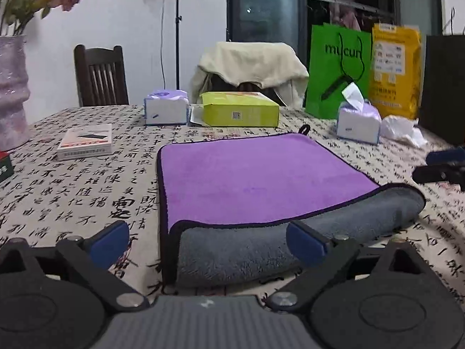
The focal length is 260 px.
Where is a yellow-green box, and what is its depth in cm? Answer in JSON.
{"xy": [224, 108], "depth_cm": 56.3}
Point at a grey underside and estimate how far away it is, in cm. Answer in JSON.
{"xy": [214, 256], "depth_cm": 17.3}
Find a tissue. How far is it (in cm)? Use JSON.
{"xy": [399, 129], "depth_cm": 49.9}
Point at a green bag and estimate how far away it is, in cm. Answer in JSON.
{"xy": [340, 54], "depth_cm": 61.9}
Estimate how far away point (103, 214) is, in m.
0.259
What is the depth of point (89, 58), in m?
0.954
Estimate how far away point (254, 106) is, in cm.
56.2
